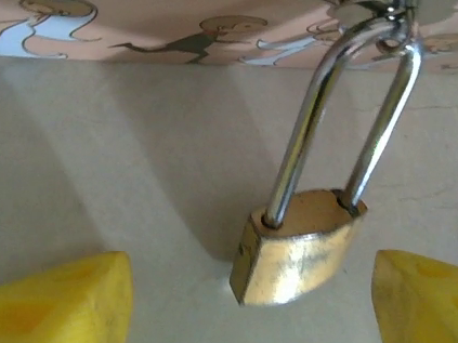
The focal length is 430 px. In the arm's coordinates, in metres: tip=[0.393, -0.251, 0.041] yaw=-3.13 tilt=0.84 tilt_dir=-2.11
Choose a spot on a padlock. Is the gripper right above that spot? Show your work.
Padlock: at (296, 239)
Where the gripper would land: (247, 273)
Gap right in the image: about 0.005 m
Gap up in the image: about 0.008 m
Image right, in the arm's axes = (cos(yaw), sin(yaw)) = (cos(-3.13), sin(-3.13)) = (-1.000, -0.012)
Image up, in the arm's axes = (-sin(yaw), cos(yaw)) = (0.012, -1.000)
Move = gap right * image right + gap up * image up = 0.005 * (-1.000, -0.012) + 0.008 * (0.012, -1.000) = (-0.005, -0.008) m
Target = tip + move = (0.393, -0.251) + (-0.005, -0.008) = (0.388, -0.259) m
Distance to move = sqrt((-0.005)^2 + (-0.008)^2) = 0.009 m
Lined up (within 0.02 m)? 0.009 < 0.02, so yes
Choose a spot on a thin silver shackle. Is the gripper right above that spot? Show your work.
Thin silver shackle: at (370, 31)
Where the gripper would land: (247, 273)
Gap right in the image: about -0.001 m
Gap up in the image: about 0.042 m
Image right, in the arm's axes = (cos(yaw), sin(yaw)) = (cos(-3.13), sin(-3.13)) = (-1.000, -0.012)
Image up, in the arm's axes = (-sin(yaw), cos(yaw)) = (0.012, -1.000)
Move = gap right * image right + gap up * image up = -0.001 * (-1.000, -0.012) + 0.042 * (0.012, -1.000) = (0.002, -0.042) m
Target = tip + move = (0.393, -0.251) + (0.002, -0.042) = (0.395, -0.293) m
Distance to move = sqrt(0.002^2 + (-0.042)^2) = 0.042 m
Lined up (within 0.02 m)? 0.042 >= 0.02, so no
